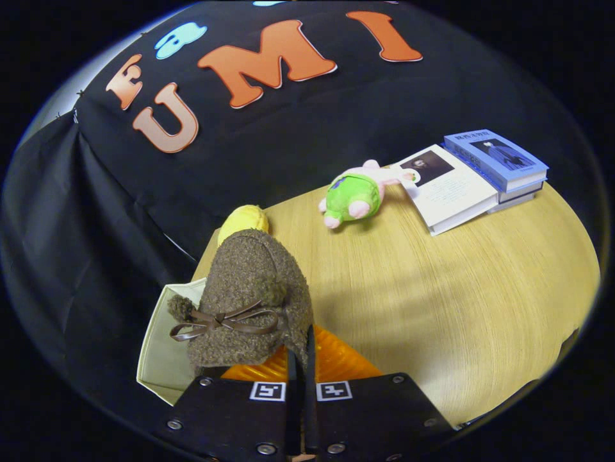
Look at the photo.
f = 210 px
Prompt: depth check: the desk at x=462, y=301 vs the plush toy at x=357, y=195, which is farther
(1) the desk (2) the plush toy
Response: 2

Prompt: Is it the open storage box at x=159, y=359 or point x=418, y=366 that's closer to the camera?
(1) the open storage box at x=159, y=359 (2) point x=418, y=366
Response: 2

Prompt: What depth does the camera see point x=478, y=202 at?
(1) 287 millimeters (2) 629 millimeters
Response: 1

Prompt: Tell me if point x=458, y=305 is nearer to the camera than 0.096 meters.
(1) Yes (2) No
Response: 2

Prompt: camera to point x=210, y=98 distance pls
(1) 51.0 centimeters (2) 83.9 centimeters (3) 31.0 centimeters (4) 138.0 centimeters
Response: 1

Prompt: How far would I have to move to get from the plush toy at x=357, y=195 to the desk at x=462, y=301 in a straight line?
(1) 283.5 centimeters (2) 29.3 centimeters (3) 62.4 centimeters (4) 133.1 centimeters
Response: 2

